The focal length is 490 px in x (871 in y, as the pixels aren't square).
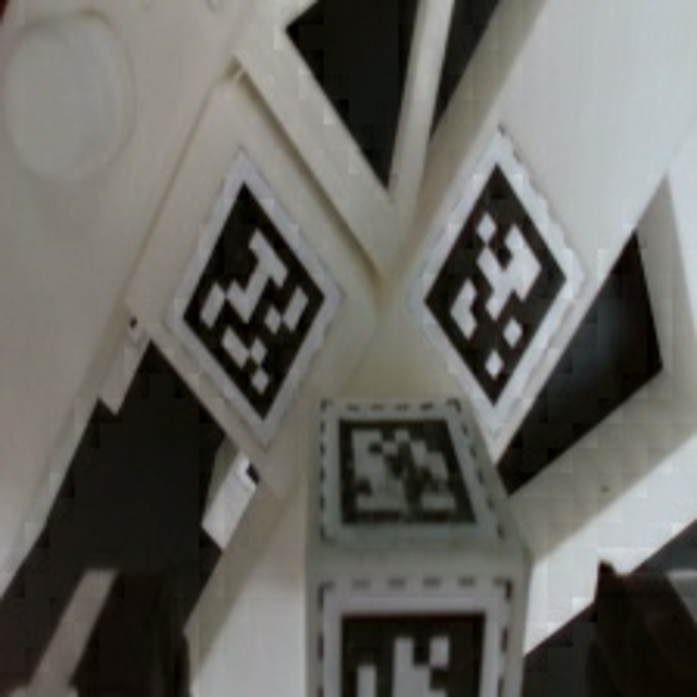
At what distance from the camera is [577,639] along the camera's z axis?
0.766 ft

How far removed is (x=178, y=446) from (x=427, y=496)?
159mm

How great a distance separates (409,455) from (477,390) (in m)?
0.025

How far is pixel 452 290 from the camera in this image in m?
0.096

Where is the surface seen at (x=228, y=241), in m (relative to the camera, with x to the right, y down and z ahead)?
(-0.024, -0.011, 0.093)

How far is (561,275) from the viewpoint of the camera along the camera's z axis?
96mm

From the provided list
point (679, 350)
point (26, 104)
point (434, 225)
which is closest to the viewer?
point (26, 104)

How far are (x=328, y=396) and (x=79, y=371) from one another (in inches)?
1.89

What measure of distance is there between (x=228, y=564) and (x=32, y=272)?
59 mm

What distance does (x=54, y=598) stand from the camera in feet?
0.724

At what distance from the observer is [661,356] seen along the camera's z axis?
209 millimetres

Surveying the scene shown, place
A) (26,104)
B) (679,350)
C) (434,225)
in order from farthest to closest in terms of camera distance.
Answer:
(679,350), (434,225), (26,104)

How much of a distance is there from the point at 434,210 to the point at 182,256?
0.048m

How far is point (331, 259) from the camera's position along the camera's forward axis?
0.311 ft

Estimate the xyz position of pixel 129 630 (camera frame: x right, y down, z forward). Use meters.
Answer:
(-0.032, 0.023, 0.070)

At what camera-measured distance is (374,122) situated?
187mm

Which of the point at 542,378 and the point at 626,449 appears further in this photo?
the point at 626,449

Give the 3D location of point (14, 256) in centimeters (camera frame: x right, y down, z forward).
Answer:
(-6.2, -0.9, 9.0)

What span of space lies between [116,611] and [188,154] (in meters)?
0.045

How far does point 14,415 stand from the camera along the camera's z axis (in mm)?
96

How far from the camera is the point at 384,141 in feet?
0.619

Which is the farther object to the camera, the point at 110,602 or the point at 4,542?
the point at 4,542

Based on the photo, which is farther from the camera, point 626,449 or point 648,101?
point 626,449
